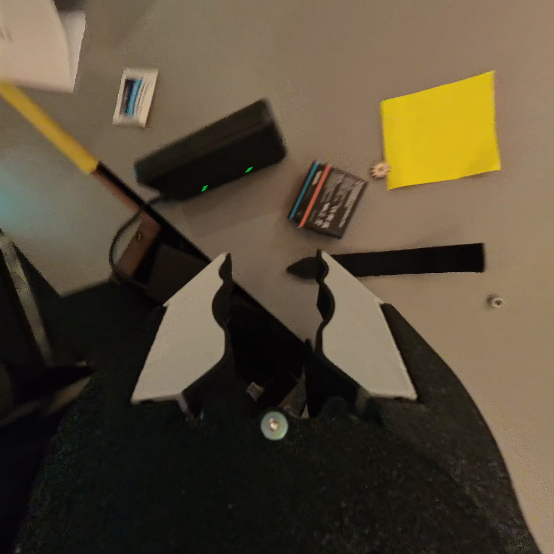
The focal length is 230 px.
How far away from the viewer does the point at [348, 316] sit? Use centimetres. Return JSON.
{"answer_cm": 9}
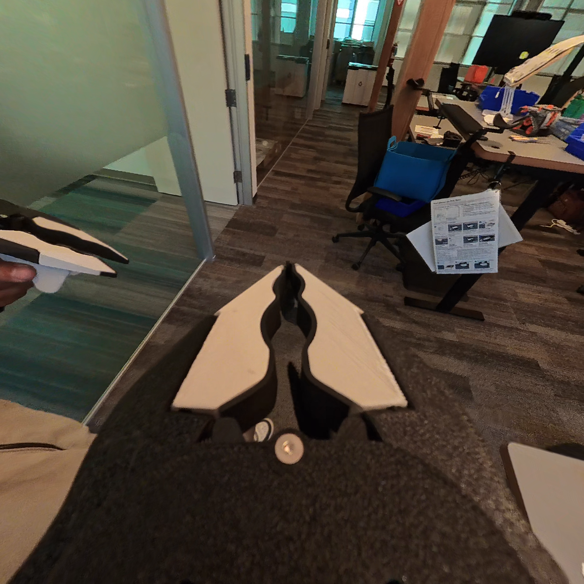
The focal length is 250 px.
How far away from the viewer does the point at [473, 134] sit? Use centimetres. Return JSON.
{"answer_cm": 119}
